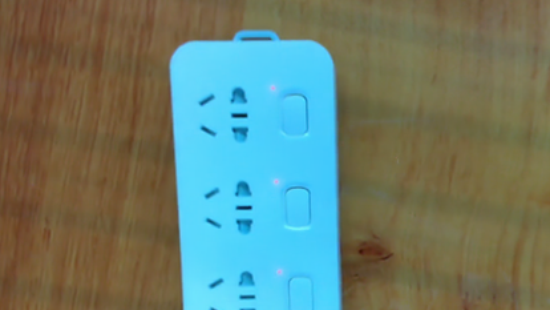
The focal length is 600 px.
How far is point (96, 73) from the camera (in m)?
0.30
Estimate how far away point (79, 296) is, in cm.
31.4
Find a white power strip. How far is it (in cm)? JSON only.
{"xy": [253, 81], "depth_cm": 27.4}
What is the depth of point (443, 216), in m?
0.31
